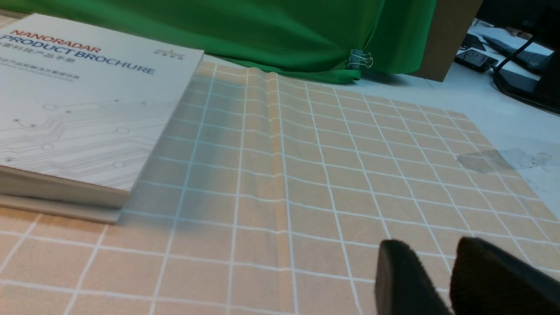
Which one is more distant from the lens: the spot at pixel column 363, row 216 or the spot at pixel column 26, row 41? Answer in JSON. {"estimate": "spot at pixel column 26, row 41"}
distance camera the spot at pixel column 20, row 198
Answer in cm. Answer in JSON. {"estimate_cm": 25.2}
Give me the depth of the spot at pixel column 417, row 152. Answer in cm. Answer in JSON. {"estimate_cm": 43.0}
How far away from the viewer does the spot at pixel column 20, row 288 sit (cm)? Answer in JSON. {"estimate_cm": 21.1}
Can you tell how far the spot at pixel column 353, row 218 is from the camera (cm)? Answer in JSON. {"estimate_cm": 31.8}
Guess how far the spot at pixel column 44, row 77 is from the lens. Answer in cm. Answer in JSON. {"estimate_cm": 33.0}
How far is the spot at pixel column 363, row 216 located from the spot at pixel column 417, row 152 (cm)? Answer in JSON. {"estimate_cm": 14.4}
